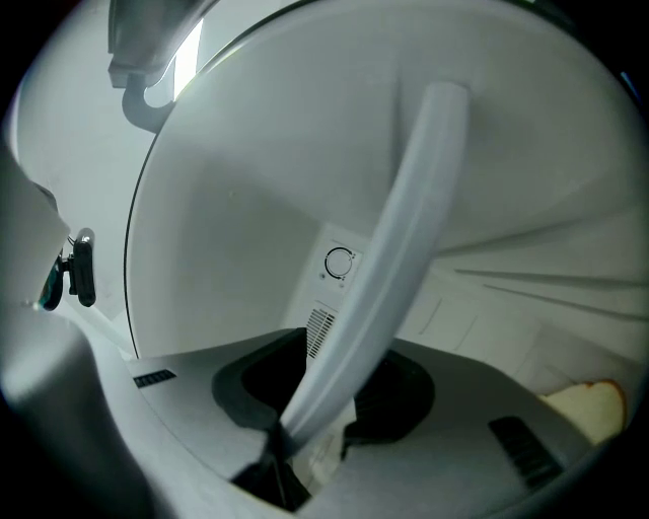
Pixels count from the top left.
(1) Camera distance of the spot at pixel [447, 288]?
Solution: 16.7 centimetres
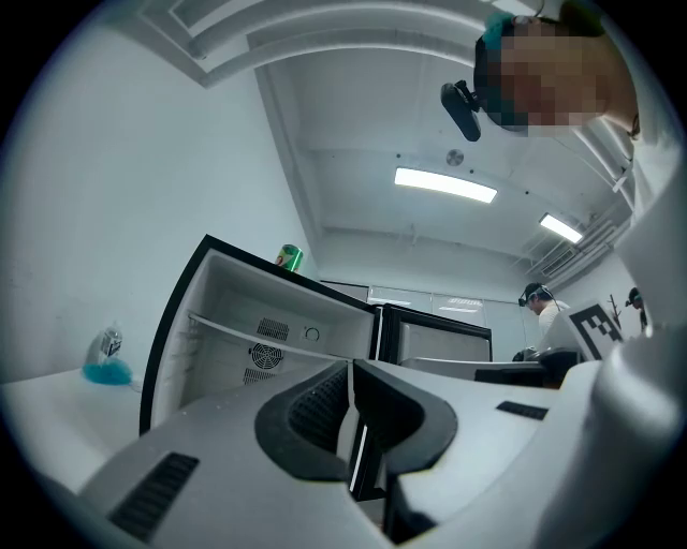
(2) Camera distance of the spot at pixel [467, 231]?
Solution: 242.7 centimetres
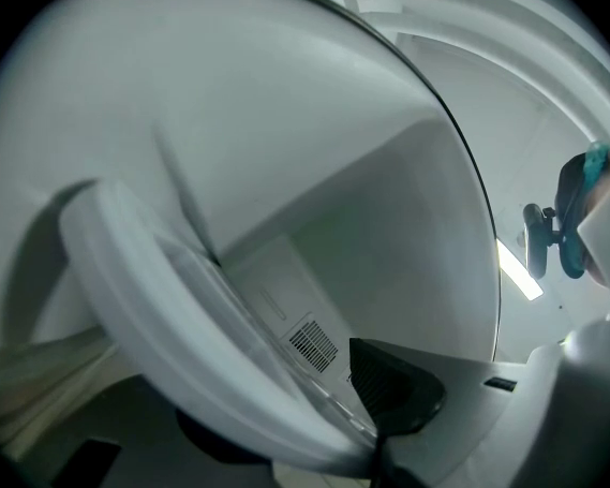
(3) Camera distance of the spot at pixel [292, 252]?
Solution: 22.4 centimetres
